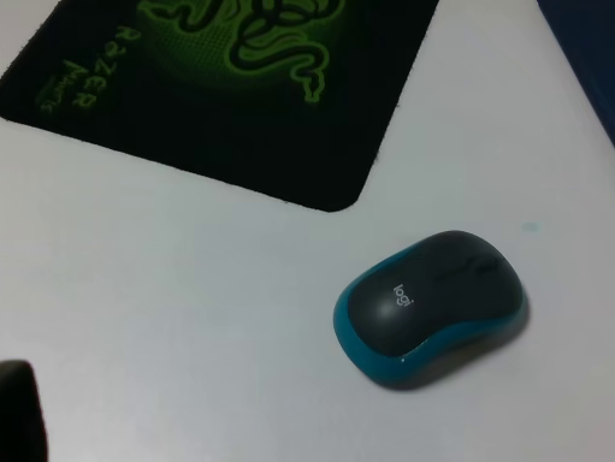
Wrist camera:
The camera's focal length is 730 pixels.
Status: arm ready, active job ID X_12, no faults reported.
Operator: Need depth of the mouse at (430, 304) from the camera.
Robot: 336 mm
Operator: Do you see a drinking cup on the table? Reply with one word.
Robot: No
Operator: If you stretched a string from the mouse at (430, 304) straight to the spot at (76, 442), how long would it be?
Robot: 251 mm
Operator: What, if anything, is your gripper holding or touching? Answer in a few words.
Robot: Nothing that can be seen
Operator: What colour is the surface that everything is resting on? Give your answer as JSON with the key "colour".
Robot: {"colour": "white"}
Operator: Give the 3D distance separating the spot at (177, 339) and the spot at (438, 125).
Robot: 197 mm
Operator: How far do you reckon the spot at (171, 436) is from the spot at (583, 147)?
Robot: 276 mm
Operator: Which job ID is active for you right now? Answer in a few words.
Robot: Job ID X_12
